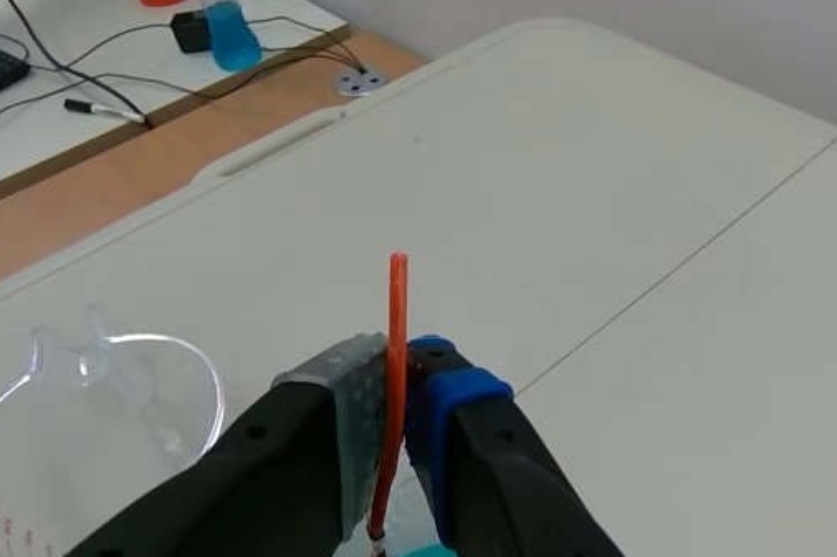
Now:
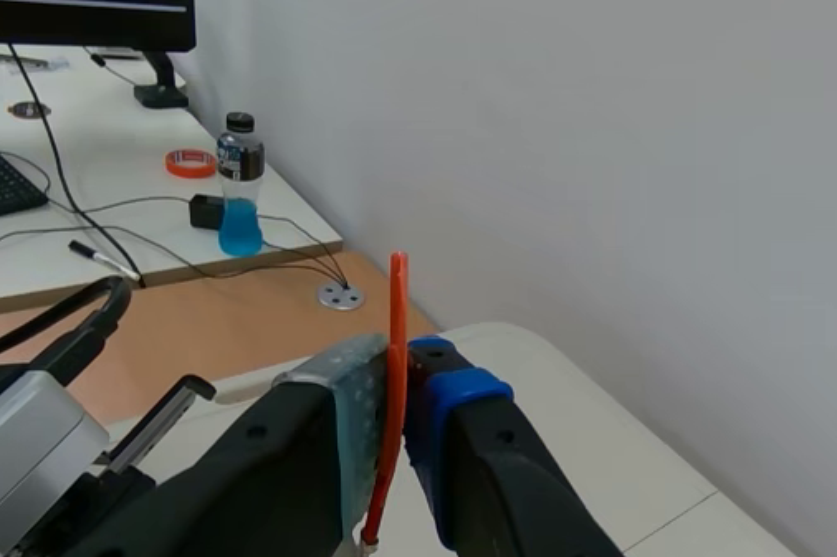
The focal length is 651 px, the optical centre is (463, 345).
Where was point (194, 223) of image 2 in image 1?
[184, 50]
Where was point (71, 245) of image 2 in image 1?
[66, 104]
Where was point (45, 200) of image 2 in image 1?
[27, 68]
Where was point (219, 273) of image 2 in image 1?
[224, 92]
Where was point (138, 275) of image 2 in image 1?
[141, 116]
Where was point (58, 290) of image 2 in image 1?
[68, 151]
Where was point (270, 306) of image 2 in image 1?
[286, 111]
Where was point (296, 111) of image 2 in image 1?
out of view
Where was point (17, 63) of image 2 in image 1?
out of view
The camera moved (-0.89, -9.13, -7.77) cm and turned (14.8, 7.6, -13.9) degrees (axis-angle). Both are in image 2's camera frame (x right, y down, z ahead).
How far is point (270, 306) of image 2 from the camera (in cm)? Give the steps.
Match in image 1: (286, 111)
Lens distortion: small
With the camera's turn undone = (286, 111) rotated by (-14.8, -7.6, 13.9) degrees = (246, 237)
Shift in y = 237 − 306 = -69 px
Pixels from centre = 237 − 345 = -108 px
Depth = (focal length × move down − pixels from centre × move ahead) ÷ shift = (651 × (-9.13) − (-108) × (-7.77)) ÷ (-69) = (-5943.63 − 839.16) ÷ (-69) = -6782.79 ÷ (-69) = 98.3 cm
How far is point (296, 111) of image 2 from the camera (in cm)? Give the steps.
Match in image 1: out of view, so can't triangulate
Estimated depth ≈ 118.8 cm
